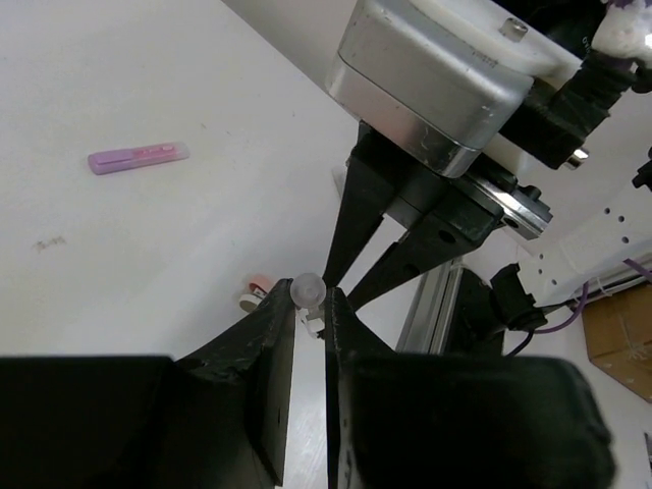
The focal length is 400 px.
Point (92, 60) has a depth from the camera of 51.6cm.
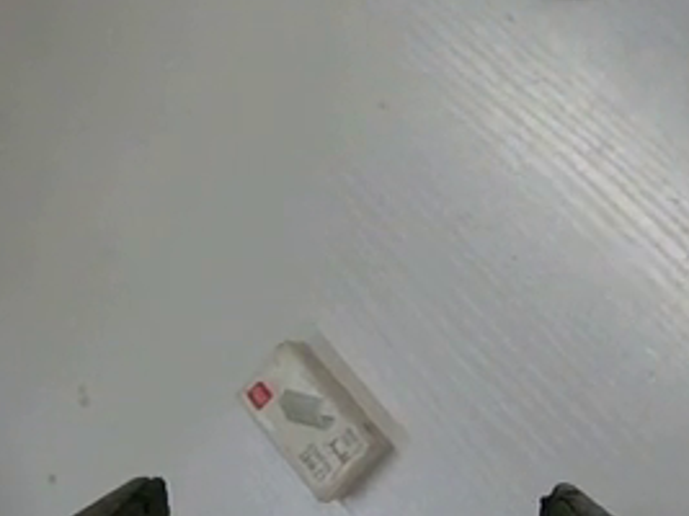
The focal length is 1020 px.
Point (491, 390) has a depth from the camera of 34.8cm.
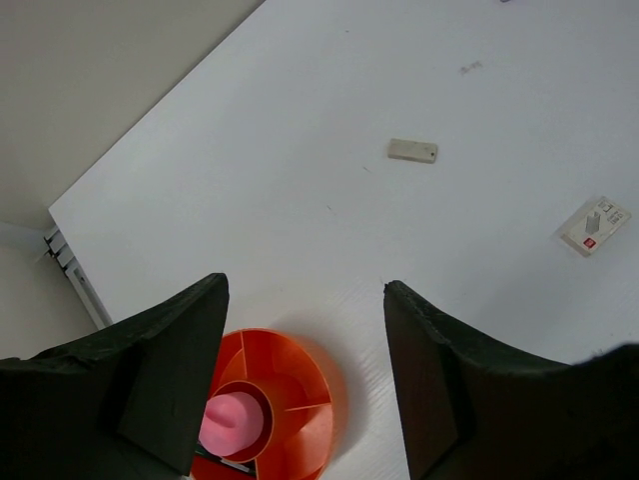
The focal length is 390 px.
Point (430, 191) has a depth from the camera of 44.2cm.
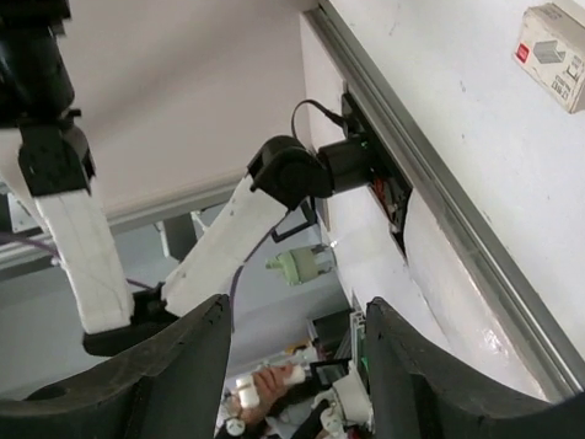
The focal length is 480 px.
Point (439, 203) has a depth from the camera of 47.6cm.
